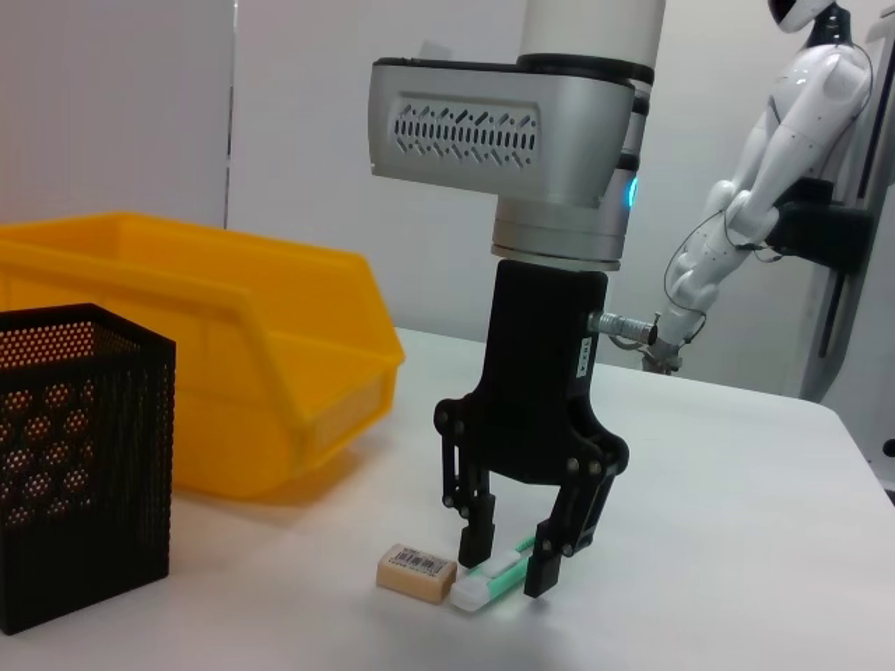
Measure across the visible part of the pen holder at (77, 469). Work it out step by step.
Actual span ≈ 13.3 cm
Edges: (88, 304), (88, 605)
Span in pixels = 605 - 304 = 301 px
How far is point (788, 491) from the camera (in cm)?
56.1
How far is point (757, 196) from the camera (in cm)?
179.4
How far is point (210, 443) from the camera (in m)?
0.445
